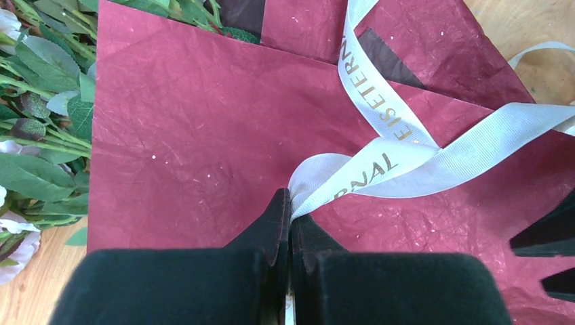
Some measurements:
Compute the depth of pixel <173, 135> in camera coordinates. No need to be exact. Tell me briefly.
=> Close to 184 mm.
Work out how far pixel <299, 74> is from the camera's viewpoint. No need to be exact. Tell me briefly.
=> Maybe 175 mm.
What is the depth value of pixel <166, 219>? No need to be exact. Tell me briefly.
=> Roughly 200 mm.
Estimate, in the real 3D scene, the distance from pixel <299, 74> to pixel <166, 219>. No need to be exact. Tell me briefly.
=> Straight line: 131 mm.
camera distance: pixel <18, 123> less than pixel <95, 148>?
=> no
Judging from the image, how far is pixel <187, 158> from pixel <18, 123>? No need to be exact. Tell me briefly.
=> Roughly 142 mm in a straight line.
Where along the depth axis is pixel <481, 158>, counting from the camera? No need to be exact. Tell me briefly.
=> Maybe 175 mm.
